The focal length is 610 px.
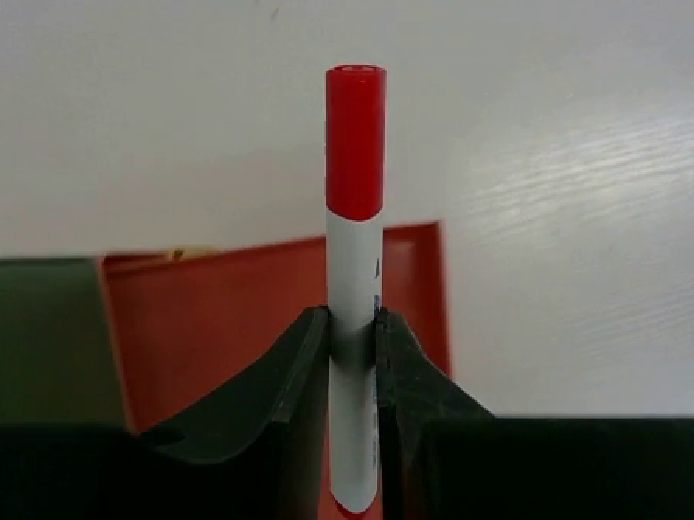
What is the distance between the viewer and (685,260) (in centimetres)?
35.8

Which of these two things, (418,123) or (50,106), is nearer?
(418,123)

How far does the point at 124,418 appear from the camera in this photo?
242mm

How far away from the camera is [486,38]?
0.365 meters

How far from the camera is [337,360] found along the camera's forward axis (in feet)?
0.497

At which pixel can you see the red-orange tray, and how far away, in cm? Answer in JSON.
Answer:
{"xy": [216, 339], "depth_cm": 31.7}

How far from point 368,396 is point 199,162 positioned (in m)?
0.271

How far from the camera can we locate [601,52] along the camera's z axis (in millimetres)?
358

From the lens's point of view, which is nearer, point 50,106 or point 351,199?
point 351,199

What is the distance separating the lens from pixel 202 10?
0.384 meters

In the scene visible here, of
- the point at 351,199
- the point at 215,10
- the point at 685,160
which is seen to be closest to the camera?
the point at 351,199

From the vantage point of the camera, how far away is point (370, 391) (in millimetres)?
157

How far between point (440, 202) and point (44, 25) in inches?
11.02

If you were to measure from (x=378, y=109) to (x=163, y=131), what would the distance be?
30.1 centimetres

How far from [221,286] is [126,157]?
137 mm

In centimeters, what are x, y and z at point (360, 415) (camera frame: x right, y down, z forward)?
(0.4, 4.0, 16.0)

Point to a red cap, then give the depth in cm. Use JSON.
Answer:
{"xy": [354, 183], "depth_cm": 12.7}

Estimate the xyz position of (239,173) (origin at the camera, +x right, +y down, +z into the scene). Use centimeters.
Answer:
(-6.7, -5.5, 38.7)

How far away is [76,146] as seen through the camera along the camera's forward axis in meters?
0.399
